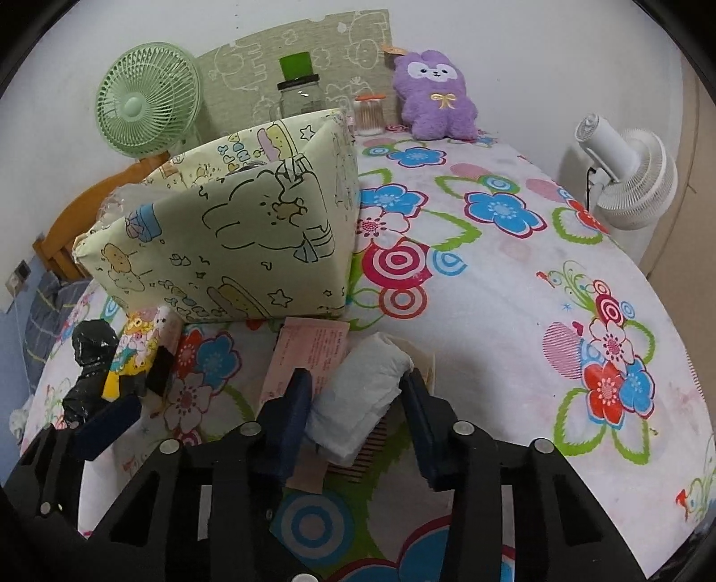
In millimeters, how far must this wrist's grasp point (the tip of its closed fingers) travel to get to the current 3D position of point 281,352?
45

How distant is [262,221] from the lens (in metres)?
0.11

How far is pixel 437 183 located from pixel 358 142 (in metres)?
0.22

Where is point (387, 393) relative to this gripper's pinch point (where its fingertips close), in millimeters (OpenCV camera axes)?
(12, -2, -23)

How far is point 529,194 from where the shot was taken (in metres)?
0.24

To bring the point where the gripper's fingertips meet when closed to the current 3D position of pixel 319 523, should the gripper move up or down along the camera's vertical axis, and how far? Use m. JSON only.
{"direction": "down", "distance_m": 0.057}

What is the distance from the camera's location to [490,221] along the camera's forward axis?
0.688 feet

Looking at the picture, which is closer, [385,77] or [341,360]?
[341,360]

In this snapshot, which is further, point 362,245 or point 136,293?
point 362,245

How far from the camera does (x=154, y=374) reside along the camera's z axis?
0.14m

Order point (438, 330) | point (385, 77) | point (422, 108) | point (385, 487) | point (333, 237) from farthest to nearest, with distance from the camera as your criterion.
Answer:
1. point (385, 77)
2. point (422, 108)
3. point (438, 330)
4. point (333, 237)
5. point (385, 487)

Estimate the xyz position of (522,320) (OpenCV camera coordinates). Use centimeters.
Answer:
(9.8, 0.8, 14.2)

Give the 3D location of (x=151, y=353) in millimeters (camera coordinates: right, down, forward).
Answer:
(-131, 30, 139)

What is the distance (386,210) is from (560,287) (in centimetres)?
16.2

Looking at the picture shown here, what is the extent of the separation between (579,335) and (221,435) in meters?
0.21

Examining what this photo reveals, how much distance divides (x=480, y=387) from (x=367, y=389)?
0.194ft

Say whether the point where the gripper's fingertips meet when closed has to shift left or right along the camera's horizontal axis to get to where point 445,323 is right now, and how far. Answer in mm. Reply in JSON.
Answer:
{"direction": "right", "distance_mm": 50}

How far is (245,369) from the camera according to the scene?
150mm

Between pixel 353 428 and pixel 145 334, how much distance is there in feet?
0.51

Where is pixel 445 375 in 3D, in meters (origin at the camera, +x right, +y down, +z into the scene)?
(0.045, 0.034, 0.130)

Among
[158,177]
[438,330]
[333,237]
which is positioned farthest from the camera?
[158,177]

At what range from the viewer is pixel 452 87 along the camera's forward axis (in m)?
0.34

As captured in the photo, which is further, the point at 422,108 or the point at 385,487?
the point at 422,108

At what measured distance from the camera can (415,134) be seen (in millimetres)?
388

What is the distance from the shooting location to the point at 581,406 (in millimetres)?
100

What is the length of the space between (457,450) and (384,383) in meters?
0.04

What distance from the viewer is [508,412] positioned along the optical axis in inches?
4.35
